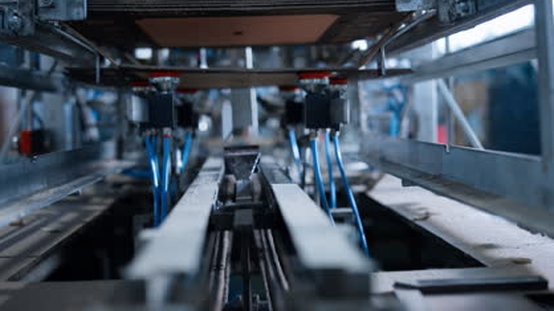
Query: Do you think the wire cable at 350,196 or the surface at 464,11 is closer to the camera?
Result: The surface at 464,11.
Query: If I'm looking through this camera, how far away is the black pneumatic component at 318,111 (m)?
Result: 1.375 meters.
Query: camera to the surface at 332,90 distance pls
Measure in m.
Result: 1.427 meters.
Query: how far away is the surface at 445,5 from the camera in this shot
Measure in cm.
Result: 111.1 centimeters.
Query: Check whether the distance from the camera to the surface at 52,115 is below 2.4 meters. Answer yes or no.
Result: Yes.
